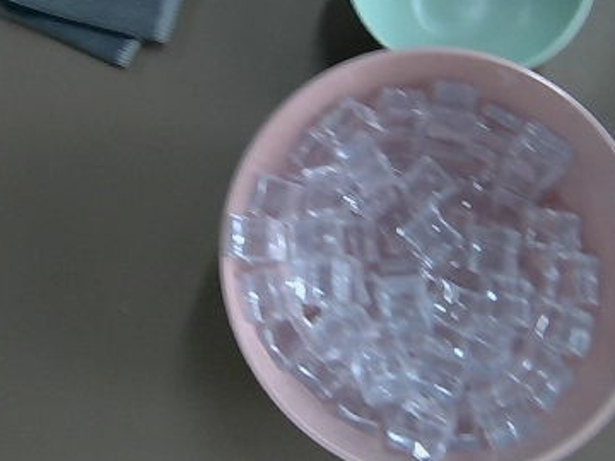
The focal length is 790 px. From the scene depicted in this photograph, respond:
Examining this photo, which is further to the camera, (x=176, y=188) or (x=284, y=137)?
(x=176, y=188)

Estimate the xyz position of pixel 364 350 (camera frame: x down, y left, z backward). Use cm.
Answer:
(6.0, -2.8, -40.1)

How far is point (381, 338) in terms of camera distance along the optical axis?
404mm

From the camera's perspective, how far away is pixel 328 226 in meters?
0.411

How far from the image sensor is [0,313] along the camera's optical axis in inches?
18.66

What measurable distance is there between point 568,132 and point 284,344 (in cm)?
17.3

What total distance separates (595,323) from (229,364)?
0.201 m

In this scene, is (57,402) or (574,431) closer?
(574,431)

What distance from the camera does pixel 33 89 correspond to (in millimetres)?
490

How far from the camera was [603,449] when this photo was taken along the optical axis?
0.447 m

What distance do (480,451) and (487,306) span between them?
7.5 cm

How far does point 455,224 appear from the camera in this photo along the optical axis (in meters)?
0.423

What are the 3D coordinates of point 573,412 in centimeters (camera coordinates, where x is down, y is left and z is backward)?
(8.1, -11.8, -36.4)

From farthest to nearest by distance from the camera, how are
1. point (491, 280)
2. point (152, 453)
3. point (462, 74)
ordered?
point (152, 453) > point (491, 280) > point (462, 74)

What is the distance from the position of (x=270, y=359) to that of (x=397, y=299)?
7.3cm

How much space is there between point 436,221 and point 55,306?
0.230m

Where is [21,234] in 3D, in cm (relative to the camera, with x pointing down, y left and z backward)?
(0.3, 17.5, -47.9)

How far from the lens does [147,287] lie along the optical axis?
471mm

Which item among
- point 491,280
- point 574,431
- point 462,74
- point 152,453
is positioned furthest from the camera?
point 152,453

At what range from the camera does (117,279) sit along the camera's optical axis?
1.552 feet

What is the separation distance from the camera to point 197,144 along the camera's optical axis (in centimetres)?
48.1

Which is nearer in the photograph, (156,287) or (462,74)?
(462,74)

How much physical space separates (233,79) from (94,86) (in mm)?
88
